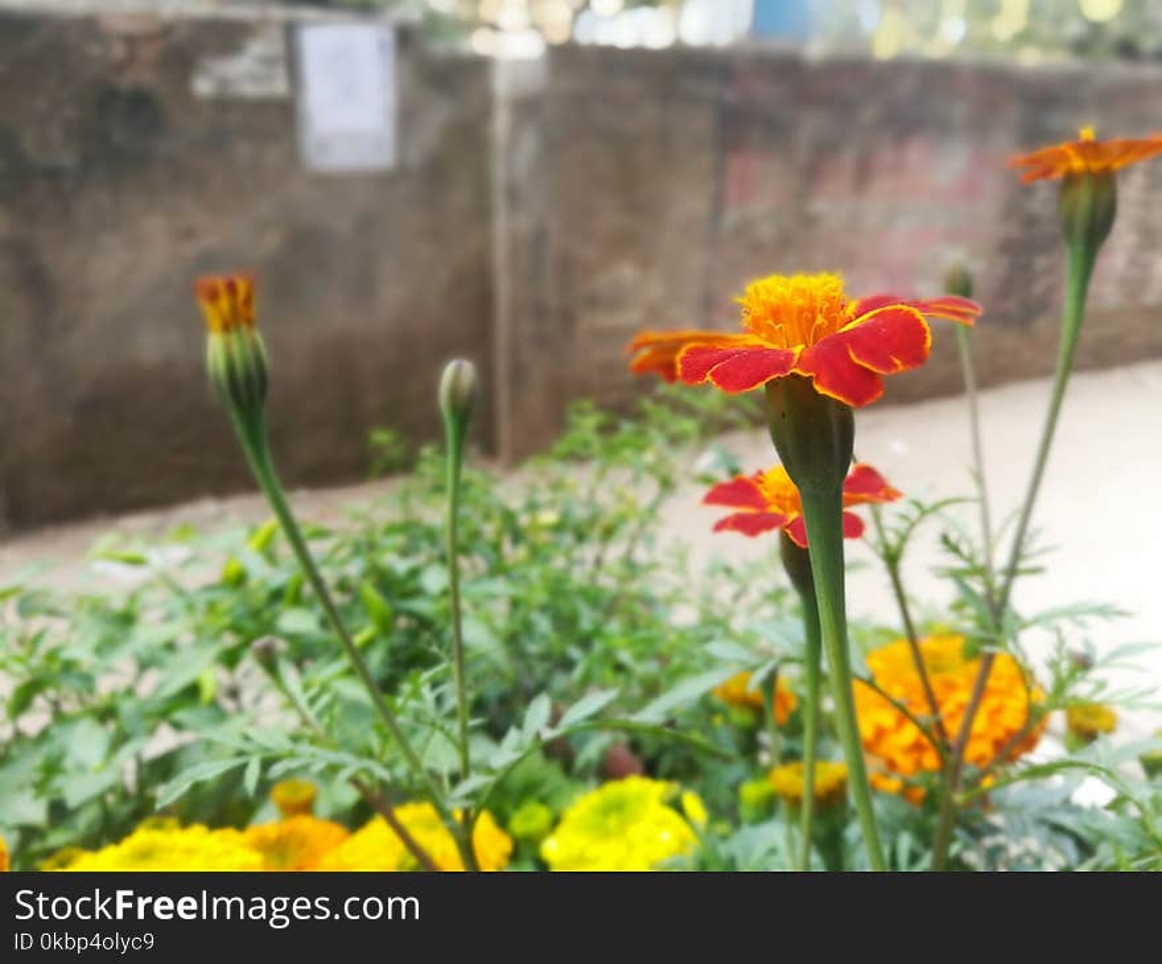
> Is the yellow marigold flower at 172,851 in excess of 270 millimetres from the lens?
Yes
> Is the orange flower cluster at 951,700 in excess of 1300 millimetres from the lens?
No
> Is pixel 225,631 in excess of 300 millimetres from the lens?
Yes
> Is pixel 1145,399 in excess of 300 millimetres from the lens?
Yes
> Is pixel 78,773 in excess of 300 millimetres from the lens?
Yes
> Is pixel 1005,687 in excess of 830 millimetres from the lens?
No
